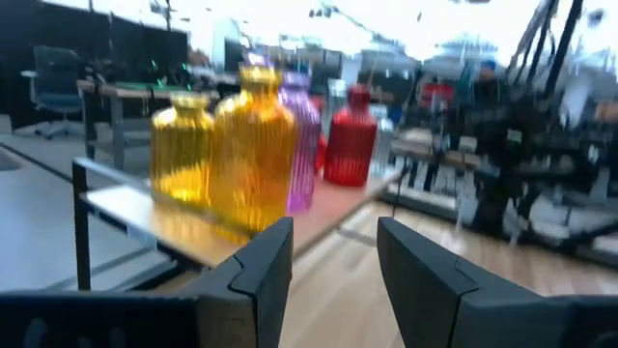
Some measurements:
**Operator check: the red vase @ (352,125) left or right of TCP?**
For the red vase @ (352,125), it's right.

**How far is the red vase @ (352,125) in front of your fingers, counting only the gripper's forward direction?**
I'd say 278mm.

